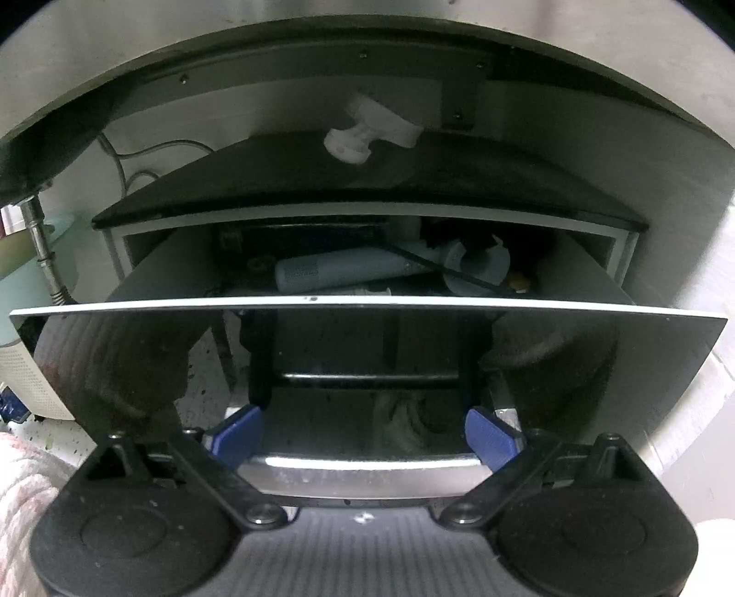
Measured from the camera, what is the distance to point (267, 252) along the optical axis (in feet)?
1.199

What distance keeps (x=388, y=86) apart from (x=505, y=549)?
63.6cm

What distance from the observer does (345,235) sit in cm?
35.6

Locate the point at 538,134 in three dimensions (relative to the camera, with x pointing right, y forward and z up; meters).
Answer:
(0.234, 0.375, 0.276)

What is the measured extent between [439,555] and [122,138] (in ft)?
2.842

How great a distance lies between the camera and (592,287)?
0.244 metres

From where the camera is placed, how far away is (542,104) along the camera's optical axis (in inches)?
13.51

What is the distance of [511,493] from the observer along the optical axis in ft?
0.203

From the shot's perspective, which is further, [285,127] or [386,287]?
[285,127]

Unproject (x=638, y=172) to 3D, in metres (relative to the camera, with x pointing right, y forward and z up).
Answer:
(0.248, 0.216, 0.148)

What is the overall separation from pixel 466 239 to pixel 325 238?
15.0 centimetres

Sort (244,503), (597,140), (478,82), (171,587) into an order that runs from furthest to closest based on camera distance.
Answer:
(478,82)
(597,140)
(244,503)
(171,587)

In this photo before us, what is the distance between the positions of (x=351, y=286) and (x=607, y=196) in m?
0.287

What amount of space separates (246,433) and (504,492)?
0.088 metres

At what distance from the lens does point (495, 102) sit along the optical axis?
0.454 metres

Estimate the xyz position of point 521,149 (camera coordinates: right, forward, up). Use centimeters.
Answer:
(22.7, 42.6, 27.8)

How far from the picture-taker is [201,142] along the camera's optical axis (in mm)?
557

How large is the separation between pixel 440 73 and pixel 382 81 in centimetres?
10.1

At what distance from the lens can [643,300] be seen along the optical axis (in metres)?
0.236

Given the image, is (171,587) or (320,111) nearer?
(171,587)

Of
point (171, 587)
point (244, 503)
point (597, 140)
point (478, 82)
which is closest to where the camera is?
point (171, 587)

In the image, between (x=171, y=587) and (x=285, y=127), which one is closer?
(x=171, y=587)

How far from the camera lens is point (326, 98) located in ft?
1.662
